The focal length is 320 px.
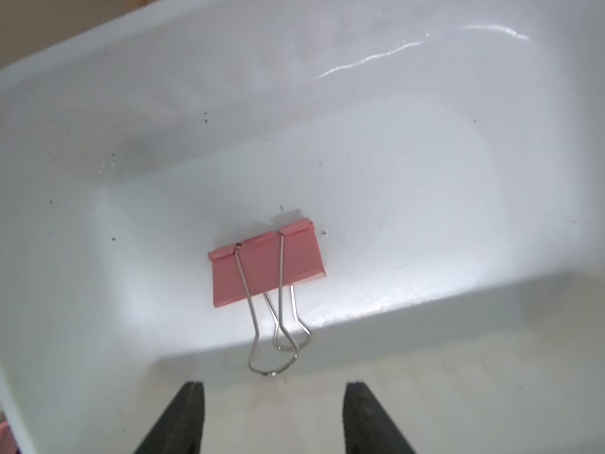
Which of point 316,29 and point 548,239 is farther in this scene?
point 548,239

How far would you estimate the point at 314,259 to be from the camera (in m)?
0.143

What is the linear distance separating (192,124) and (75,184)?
0.179 ft

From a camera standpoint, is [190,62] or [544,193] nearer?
[190,62]

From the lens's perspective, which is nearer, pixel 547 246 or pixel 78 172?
pixel 78 172

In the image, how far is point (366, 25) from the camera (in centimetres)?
13.0

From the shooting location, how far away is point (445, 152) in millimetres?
142

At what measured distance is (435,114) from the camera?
13.9 cm

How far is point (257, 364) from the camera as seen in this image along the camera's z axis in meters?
0.162

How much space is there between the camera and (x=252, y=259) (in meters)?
0.144

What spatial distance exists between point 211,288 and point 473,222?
4.89 inches

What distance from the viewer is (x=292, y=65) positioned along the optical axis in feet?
0.437

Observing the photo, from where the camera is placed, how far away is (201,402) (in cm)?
8.3

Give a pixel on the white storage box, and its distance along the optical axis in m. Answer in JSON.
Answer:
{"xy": [43, 104], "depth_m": 0.092}

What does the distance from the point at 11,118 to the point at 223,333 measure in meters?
0.118

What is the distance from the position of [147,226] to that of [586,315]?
0.640 ft

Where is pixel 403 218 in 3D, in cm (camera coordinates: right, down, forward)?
(4.5, -0.4, 14.8)

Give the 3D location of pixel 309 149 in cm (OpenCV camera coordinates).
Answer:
(0.2, -3.3, 14.3)
